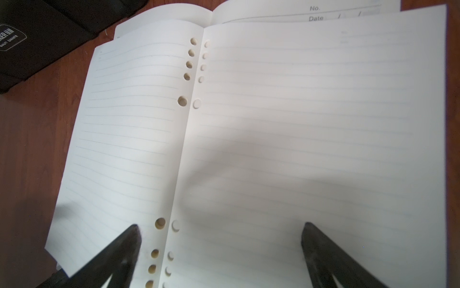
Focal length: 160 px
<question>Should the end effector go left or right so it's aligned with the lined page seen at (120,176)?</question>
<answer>In the photo, the lined page seen at (120,176) is found to the left of the gripper.</answer>
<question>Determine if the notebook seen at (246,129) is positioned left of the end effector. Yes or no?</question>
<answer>No.</answer>
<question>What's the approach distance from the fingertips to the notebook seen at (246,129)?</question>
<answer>Along where the gripper points, the separation between its tips and the notebook seen at (246,129) is 4.6cm.</answer>
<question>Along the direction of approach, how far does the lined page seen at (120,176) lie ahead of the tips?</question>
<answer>Moving straight along its axis, the tool tip reaches the level of the lined page seen at (120,176) after 4.9cm.</answer>
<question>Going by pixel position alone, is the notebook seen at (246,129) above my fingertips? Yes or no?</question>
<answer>Yes.</answer>
